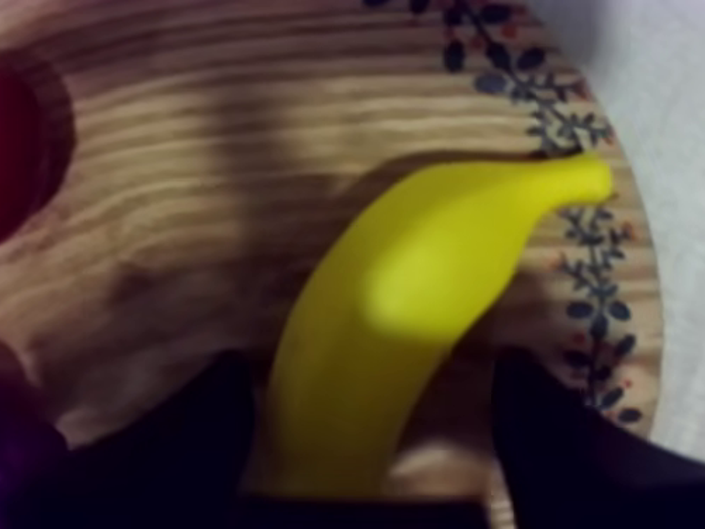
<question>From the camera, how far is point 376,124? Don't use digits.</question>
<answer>One hundred twenty-two millimetres.</answer>
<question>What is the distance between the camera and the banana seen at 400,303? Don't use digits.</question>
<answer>One hundred one millimetres.</answer>
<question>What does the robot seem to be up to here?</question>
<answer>Picking up a banana</answer>
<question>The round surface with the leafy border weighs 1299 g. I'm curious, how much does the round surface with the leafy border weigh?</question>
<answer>It weighs 1299 g.</answer>
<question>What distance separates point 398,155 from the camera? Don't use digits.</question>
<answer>One hundred twenty-five millimetres.</answer>
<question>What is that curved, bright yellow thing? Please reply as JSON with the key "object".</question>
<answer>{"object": "banana"}</answer>
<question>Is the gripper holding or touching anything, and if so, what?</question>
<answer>Banana between its jaws, grip unclear</answer>
